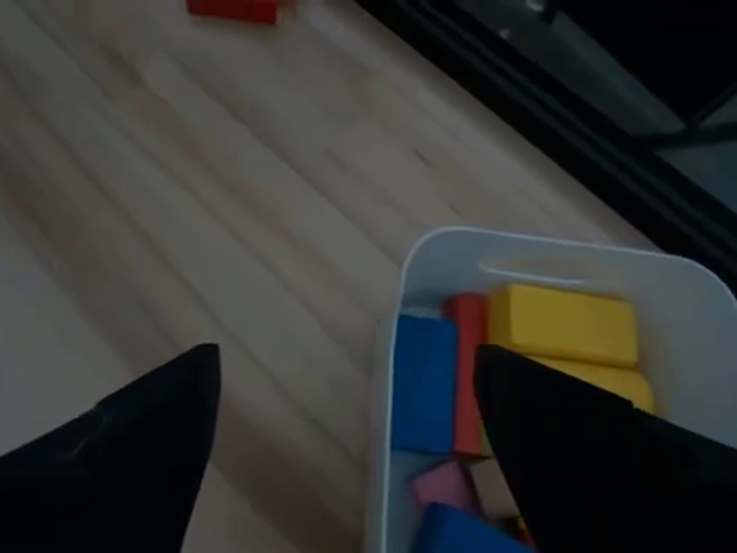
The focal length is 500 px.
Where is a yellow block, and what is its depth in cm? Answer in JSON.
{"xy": [553, 323], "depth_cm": 22.7}
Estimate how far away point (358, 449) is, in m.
0.249
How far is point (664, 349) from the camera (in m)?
0.218
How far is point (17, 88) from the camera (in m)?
0.308
